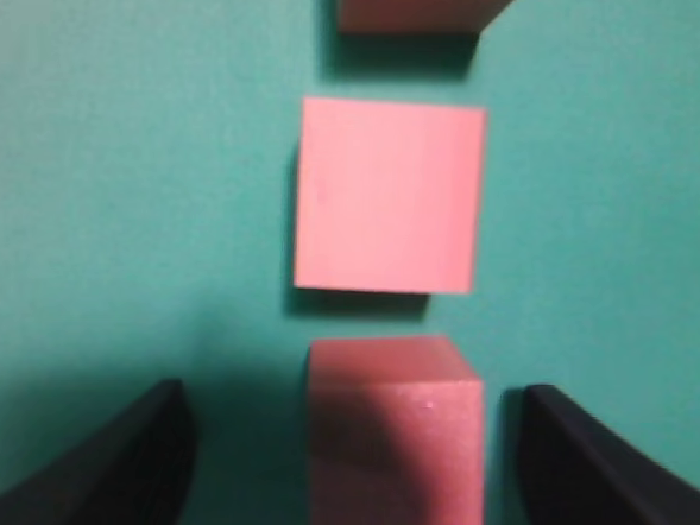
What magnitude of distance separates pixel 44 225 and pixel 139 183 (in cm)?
2.1

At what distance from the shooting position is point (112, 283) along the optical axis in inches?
4.75

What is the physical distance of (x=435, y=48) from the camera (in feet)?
0.381

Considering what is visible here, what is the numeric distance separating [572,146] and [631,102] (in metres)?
0.015

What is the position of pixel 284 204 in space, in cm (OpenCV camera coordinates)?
(-1.3, -1.2, 11.9)

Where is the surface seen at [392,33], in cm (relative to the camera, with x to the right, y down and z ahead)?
(0.8, -4.5, 11.5)

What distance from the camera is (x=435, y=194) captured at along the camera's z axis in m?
0.094

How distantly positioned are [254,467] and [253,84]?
0.081 meters

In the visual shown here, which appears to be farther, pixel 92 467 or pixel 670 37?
pixel 670 37

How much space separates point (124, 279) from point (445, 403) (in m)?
0.069

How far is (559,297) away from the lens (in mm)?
126

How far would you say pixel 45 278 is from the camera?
0.120m

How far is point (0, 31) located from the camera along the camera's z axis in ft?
0.370

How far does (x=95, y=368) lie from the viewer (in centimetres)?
12.4

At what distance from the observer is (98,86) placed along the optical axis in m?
0.115

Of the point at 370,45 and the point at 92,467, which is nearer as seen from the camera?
the point at 92,467

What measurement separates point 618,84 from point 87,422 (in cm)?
13.1

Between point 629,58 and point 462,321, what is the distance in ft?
0.209

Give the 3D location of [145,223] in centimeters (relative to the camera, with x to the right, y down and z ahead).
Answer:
(-4.1, -0.8, 11.9)

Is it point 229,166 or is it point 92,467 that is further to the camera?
point 229,166

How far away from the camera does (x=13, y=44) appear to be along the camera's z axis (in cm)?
11.3
